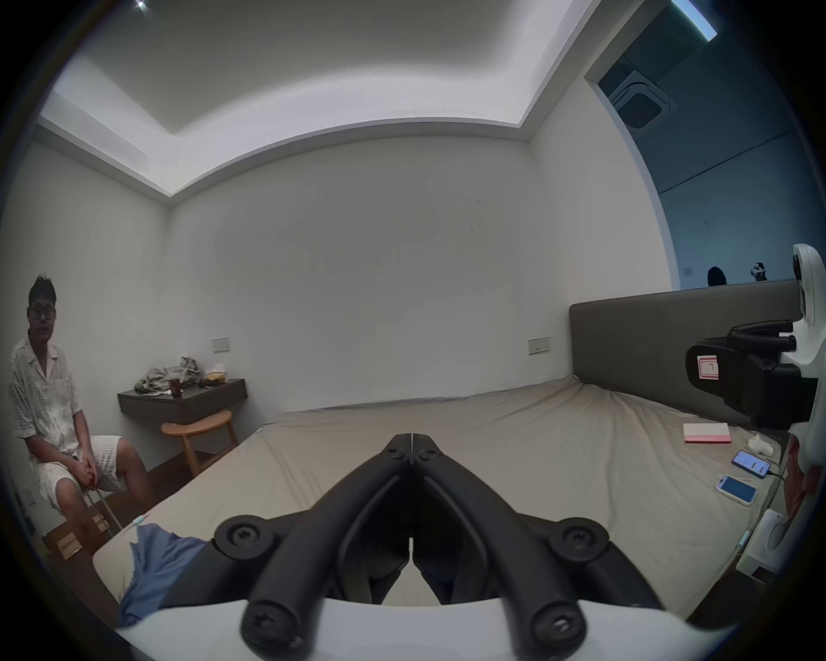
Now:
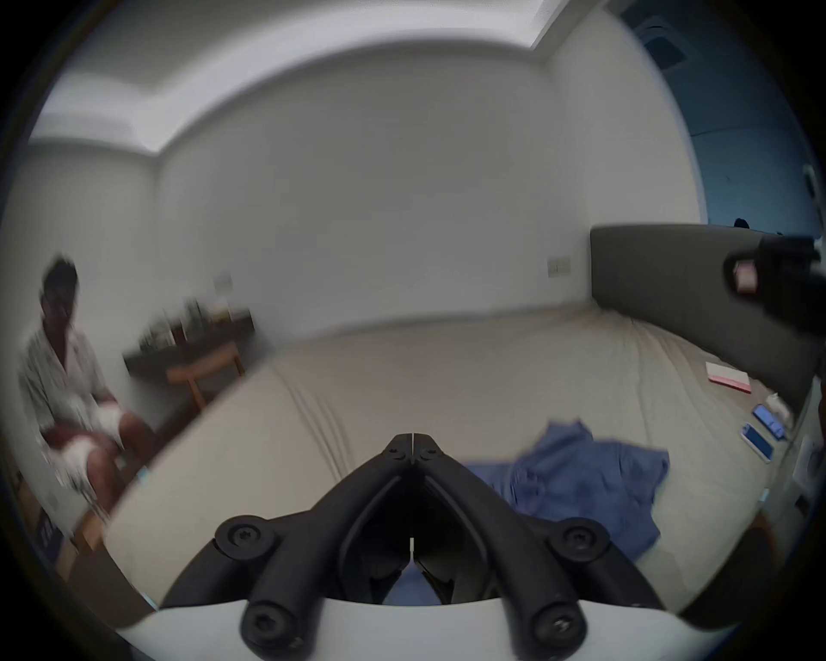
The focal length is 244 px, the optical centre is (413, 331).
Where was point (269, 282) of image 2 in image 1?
[265, 355]
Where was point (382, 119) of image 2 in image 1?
[378, 208]
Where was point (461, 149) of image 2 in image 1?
[448, 240]
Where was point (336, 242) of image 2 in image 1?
[330, 324]
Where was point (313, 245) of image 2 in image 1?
[309, 325]
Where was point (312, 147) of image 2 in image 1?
[314, 230]
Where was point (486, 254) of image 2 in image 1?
[469, 340]
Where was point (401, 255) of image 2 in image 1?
[390, 341]
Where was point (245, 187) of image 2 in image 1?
[250, 260]
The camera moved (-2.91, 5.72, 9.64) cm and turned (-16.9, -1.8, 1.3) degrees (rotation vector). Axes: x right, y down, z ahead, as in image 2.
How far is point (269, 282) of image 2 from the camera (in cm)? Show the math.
Same point in image 1: (265, 355)
Lens distortion: too large to triangulate
Depth ~ 134.9 cm
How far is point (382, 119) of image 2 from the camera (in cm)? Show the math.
Same point in image 1: (378, 208)
Lens distortion: too large to triangulate
Depth ~ 106.6 cm
